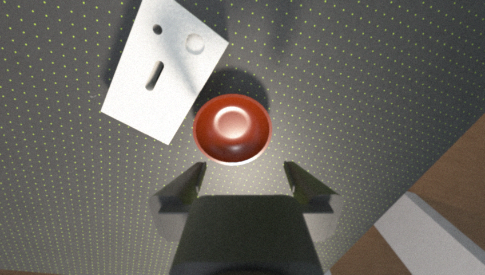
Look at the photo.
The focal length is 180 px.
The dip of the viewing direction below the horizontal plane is 61°.
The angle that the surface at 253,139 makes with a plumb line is 48°.
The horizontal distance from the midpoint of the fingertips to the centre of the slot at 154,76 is 0.095 m.
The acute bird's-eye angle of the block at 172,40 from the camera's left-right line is 55°.
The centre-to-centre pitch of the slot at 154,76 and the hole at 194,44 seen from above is 0.044 m.
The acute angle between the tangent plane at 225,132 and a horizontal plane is 0°.
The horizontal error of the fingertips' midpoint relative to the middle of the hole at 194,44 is 0.092 m.
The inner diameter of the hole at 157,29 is 0.007 m.
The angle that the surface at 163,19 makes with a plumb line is 90°.
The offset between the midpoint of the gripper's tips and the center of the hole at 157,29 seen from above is 0.114 m.
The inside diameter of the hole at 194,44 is 0.016 m.
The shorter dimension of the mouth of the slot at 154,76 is 0.007 m.
